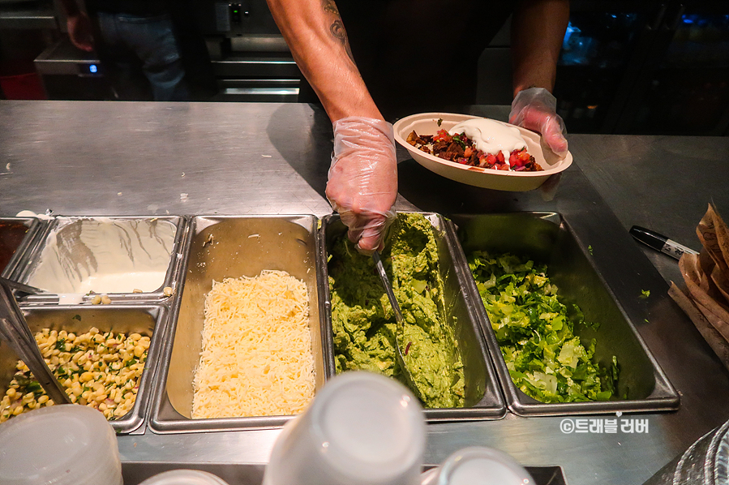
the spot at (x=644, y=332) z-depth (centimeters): 55.9
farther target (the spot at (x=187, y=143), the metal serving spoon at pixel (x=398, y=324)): spot at (x=187, y=143)
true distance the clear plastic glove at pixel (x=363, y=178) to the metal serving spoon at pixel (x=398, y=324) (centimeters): 18.1
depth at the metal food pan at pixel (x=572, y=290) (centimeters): 66.2
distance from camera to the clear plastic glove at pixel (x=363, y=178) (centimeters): 60.3
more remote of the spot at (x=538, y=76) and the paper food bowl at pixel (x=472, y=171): spot at (x=538, y=76)
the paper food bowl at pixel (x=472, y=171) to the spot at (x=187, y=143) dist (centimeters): 45.5
